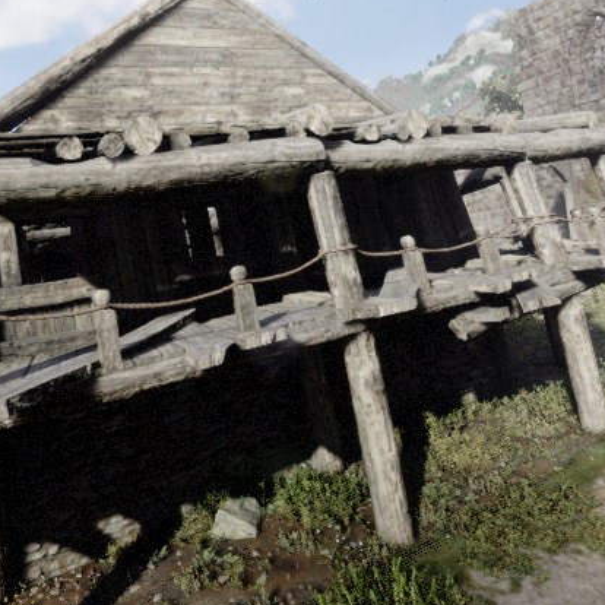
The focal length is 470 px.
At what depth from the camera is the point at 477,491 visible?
702cm

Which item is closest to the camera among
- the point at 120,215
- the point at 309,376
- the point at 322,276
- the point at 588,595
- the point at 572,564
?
the point at 588,595

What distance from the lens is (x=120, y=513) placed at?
676 centimetres

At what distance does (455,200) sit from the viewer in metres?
10.0

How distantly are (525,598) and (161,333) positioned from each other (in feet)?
14.9

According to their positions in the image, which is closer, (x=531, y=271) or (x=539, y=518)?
(x=539, y=518)

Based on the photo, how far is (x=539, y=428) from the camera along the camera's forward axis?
841 cm

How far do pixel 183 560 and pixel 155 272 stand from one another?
3.92m

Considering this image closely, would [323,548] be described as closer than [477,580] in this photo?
No

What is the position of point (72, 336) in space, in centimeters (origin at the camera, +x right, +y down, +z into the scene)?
(-326, 46, 653)

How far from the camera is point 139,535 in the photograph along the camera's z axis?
6.87 metres

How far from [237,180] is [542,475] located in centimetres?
569

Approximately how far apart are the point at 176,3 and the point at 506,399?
9958 mm

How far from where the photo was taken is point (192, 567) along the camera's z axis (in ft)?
20.4

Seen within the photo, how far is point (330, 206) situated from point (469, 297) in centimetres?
256

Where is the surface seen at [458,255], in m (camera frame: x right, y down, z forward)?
(3.27, -1.07, 10.06)

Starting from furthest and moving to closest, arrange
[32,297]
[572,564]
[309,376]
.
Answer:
[309,376]
[32,297]
[572,564]

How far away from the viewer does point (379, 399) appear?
237 inches

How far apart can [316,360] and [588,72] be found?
22.8m

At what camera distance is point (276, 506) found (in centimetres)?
698

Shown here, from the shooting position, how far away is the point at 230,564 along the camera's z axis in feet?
19.9

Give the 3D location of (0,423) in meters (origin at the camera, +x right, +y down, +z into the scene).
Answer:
(-2.71, 1.05, 4.18)
